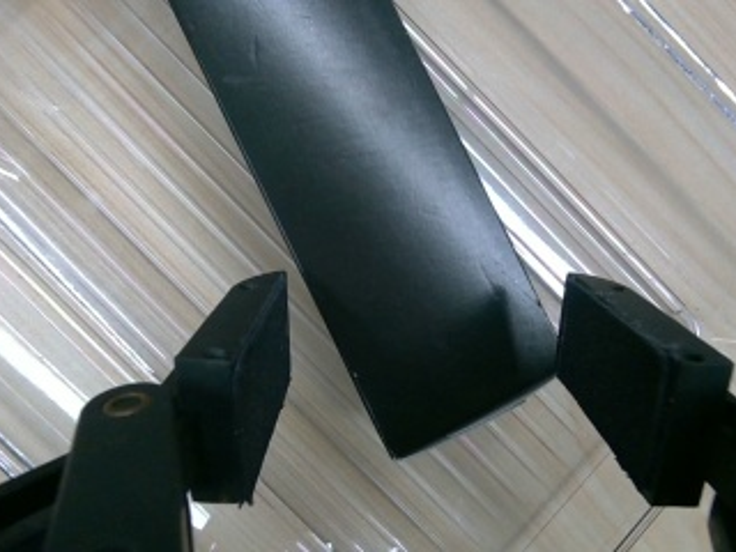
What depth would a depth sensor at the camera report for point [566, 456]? 17.6 centimeters
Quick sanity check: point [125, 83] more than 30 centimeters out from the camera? no
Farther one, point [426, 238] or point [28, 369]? point [28, 369]
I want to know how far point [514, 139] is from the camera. 18.2 centimeters
